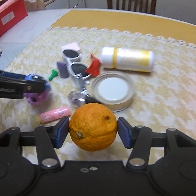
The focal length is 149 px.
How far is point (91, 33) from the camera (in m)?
0.435
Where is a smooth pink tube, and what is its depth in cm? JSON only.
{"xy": [55, 113], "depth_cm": 23.9}
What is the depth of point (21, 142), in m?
0.084
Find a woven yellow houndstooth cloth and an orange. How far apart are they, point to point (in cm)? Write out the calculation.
Woven yellow houndstooth cloth: pixel (166, 89), depth: about 27.0 cm
Orange: pixel (93, 126), depth: about 11.7 cm
Offset in the image plane: about 14.8 cm
Depth offset = 27.0 - 11.7 = 15.3 cm
Straight-line distance = sqrt(offset in the image plane^2 + depth offset^2) = sqrt(14.8^2 + 15.3^2) = 21.3 cm
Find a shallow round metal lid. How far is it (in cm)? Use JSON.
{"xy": [113, 90], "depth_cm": 25.7}
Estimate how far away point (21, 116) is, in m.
0.258
